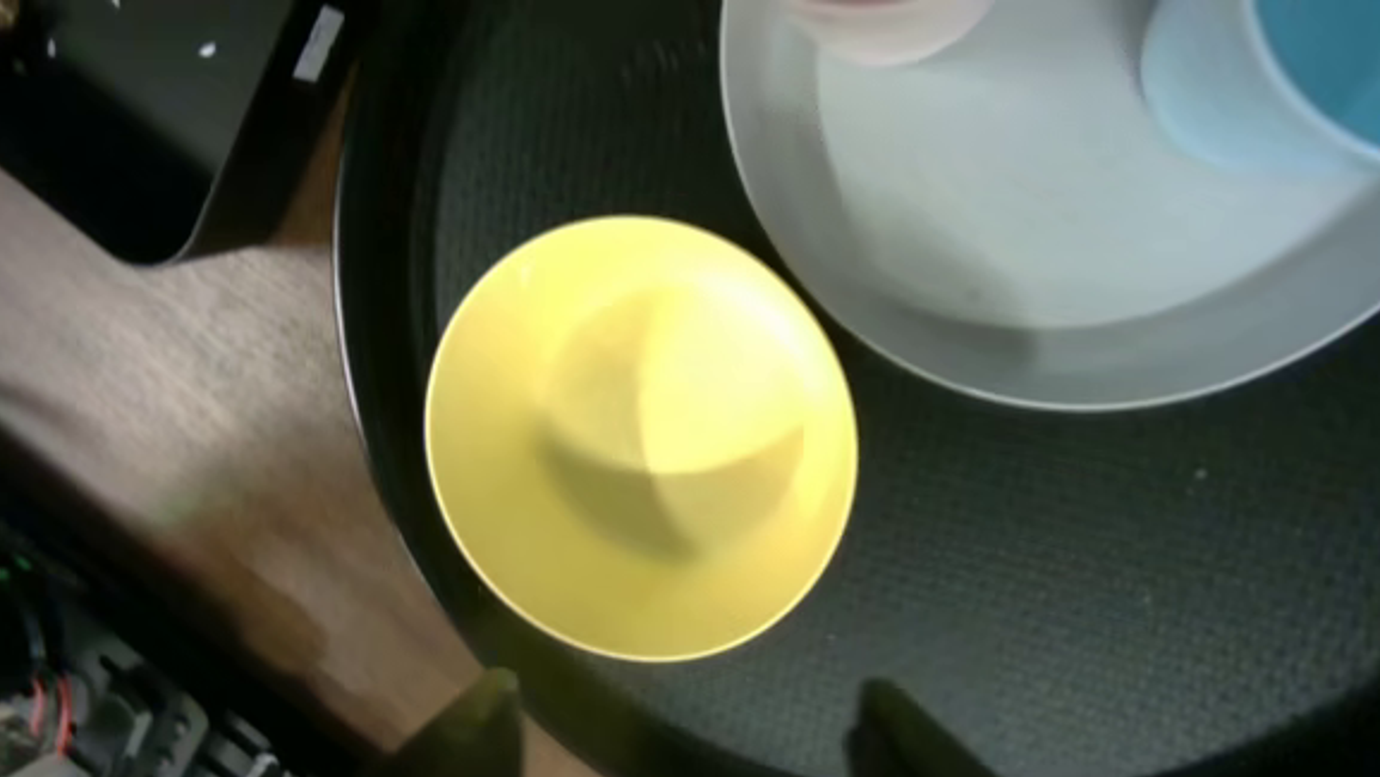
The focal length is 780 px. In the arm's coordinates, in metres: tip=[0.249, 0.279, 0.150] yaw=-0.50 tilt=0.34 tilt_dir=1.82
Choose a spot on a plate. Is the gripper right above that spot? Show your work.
Plate: pixel (1079, 273)
Going straight down, the gripper lands at: (800, 457)
Offset right in the picture ≈ 0.075 m
Offset up in the picture ≈ 0.055 m
Picture right, in the arm's axes = (cos(yaw), sin(yaw)) = (cos(-0.50), sin(-0.50)) = (0.878, -0.479)
Picture up, in the arm's axes = (-sin(yaw), cos(yaw)) = (0.479, 0.878)
Move = offset right × picture right + offset up × picture up = 0.075 × (0.878, -0.479) + 0.055 × (0.479, 0.878) = (0.092, 0.012) m
New position = tip + move = (0.249, 0.279) + (0.092, 0.012) = (0.341, 0.291) m
Length of the move = √(0.092² + 0.012²) = 0.093 m
Lined up (within 0.02 m)? 0.093 ≥ 0.02, so no
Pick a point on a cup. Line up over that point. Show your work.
Cup: pixel (1362, 70)
Going straight down, the gripper lands at: (800, 457)
Offset right in the picture ≈ 0.131 m
Offset up in the picture ≈ 0.102 m
Picture right, in the arm's axes = (cos(yaw), sin(yaw)) = (cos(-0.50), sin(-0.50)) = (0.878, -0.479)
Picture up, in the arm's axes = (-sin(yaw), cos(yaw)) = (0.479, 0.878)
Move = offset right × picture right + offset up × picture up = 0.131 × (0.878, -0.479) + 0.102 × (0.479, 0.878) = (0.164, 0.027) m
New position = tip + move = (0.249, 0.279) + (0.164, 0.027) = (0.413, 0.306) m
Length of the move = √(0.164² + 0.027²) = 0.166 m
Lined up to begin with (within 0.02 m)? 0.166 ≥ 0.02, so no
